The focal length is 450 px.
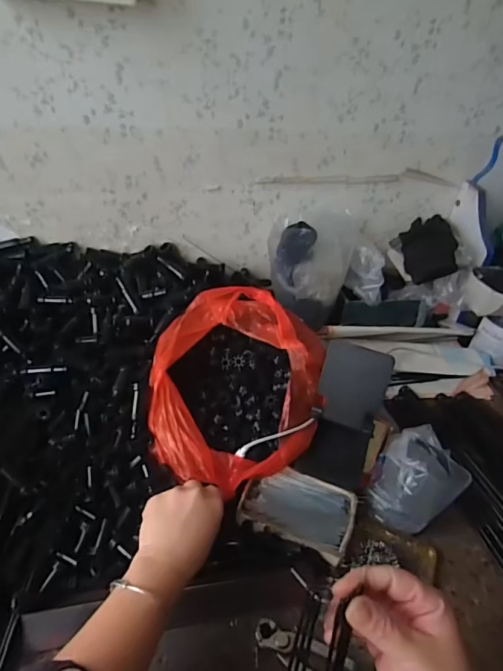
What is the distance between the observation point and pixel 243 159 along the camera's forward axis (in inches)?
28.39

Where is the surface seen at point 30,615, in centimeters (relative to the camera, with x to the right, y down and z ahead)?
(-21.1, 26.7, 43.0)

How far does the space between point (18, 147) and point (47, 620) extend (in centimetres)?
60.3

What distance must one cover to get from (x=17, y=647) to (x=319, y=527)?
32.3cm

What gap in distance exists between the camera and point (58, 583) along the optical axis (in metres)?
0.453

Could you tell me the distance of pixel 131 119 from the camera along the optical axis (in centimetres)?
65.6

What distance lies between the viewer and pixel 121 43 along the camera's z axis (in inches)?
23.33

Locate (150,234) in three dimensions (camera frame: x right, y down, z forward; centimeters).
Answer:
(-17.4, -17.4, 77.6)

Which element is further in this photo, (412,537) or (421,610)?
(412,537)

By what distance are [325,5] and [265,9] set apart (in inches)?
3.27

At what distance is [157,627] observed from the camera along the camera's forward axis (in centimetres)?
36.1

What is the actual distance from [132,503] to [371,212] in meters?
0.629

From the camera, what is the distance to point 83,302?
67.8 centimetres

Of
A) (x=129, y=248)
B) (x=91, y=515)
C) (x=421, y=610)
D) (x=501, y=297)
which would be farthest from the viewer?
(x=129, y=248)

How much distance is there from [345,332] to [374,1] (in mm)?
466

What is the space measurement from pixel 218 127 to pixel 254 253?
0.776ft

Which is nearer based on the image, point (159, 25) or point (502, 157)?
point (159, 25)

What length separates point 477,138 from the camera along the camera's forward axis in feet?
2.524

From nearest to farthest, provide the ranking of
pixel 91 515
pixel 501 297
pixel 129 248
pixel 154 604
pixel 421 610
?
1. pixel 421 610
2. pixel 154 604
3. pixel 91 515
4. pixel 501 297
5. pixel 129 248

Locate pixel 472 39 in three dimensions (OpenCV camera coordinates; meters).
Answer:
(0.326, -0.437, 0.665)

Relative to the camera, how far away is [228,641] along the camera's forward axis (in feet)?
1.442

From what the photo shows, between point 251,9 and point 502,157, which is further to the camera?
point 502,157

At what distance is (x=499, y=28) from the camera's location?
0.666 meters
